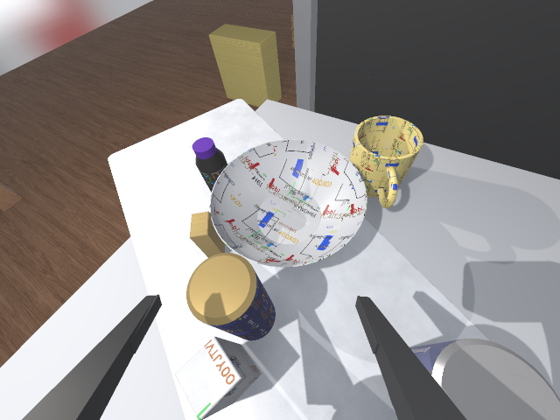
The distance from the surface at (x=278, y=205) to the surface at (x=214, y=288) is 20.2 cm.
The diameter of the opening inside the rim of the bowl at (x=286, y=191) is 19.4 cm.
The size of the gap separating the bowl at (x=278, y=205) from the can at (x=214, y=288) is 1.7 cm.
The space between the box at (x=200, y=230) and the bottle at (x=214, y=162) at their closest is 7.7 cm.
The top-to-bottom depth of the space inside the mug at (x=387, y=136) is 7.5 cm.
